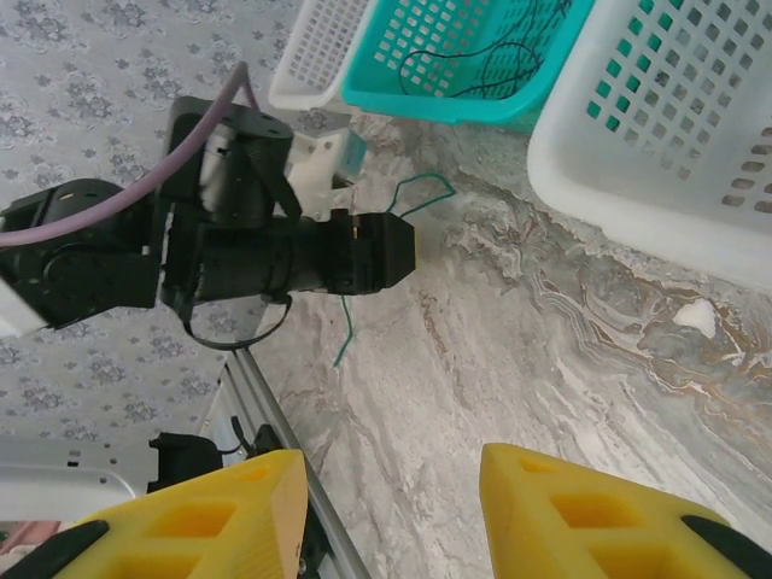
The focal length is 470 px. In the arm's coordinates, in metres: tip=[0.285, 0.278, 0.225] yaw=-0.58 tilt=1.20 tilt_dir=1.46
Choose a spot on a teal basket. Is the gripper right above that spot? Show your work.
Teal basket: at (438, 60)
Spot straight below the gripper: (745, 517)
Gap right in the image ≈ -0.101 m
Gap up in the image ≈ 0.406 m
Image right, in the arm's axes = (cos(yaw), sin(yaw)) = (cos(-0.58), sin(-0.58)) = (0.836, -0.548)
Image up, in the arm's axes = (-sin(yaw), cos(yaw)) = (0.548, 0.836)
Move = gap right × image right + gap up × image up = -0.101 × (0.836, -0.548) + 0.406 × (0.548, 0.836) = (0.138, 0.395) m
New position = tip + move = (0.285, 0.278) + (0.138, 0.395) = (0.423, 0.673) m
Distance to move = √(0.138² + 0.395²) = 0.418 m
Lined up (within 0.02 m)? 0.418 ≥ 0.02, so no
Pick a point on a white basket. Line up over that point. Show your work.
White basket: at (653, 141)
Spot straight below the gripper: (745, 517)
Gap right in the image ≈ 0.035 m (as if seen from straight overhead; perspective puts the point's pixel left of the landing spot)
Gap up in the image ≈ 0.173 m
Image right, in the arm's axes = (cos(yaw), sin(yaw)) = (cos(-0.58), sin(-0.58)) = (0.836, -0.548)
Image up, in the arm's axes = (-sin(yaw), cos(yaw)) = (0.548, 0.836)
Move = gap right × image right + gap up × image up = 0.035 × (0.836, -0.548) + 0.173 × (0.548, 0.836) = (0.124, 0.125) m
New position = tip + move = (0.285, 0.278) + (0.124, 0.125) = (0.409, 0.403) m
Distance to move = √(0.124² + 0.125²) = 0.176 m
Lined up before the move (within 0.02 m)? 0.176 ≥ 0.02, so no
